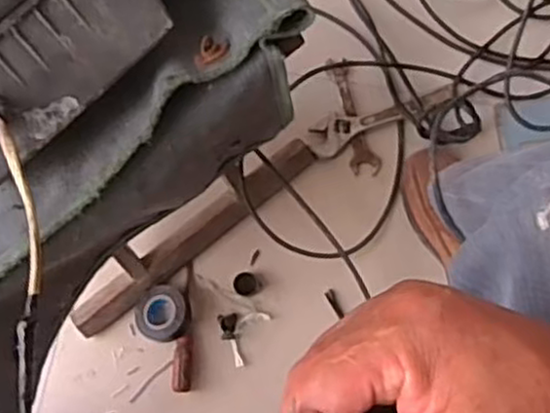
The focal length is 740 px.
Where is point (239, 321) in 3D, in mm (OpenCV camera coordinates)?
(-39, 129, 822)

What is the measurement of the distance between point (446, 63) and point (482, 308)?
2.135 feet

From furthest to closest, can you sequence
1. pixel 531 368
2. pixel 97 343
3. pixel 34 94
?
1. pixel 97 343
2. pixel 34 94
3. pixel 531 368

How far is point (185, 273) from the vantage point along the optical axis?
2.747 feet

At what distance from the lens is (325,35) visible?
0.89 meters

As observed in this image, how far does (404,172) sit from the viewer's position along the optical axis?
846mm

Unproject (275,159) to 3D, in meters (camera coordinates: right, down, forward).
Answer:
(0.001, -0.053, 0.829)

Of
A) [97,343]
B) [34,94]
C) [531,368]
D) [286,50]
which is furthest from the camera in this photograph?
[97,343]

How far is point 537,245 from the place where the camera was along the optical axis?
1.111ft

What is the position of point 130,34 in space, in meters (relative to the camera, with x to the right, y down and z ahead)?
(-0.103, -0.123, 0.524)

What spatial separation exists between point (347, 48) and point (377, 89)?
6.2 cm

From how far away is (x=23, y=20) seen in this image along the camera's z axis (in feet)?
1.61

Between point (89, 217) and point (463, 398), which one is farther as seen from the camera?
point (89, 217)

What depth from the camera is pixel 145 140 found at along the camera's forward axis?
1.755ft

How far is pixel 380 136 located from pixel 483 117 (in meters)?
0.12

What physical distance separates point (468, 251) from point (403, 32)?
532 mm

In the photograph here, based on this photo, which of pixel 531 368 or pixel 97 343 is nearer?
pixel 531 368

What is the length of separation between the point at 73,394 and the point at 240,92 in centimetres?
43.3

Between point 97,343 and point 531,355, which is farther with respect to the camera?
point 97,343

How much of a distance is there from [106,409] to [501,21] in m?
0.64

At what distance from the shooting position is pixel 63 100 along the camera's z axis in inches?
20.32

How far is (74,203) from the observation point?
20.90 inches

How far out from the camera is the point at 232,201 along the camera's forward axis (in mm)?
829
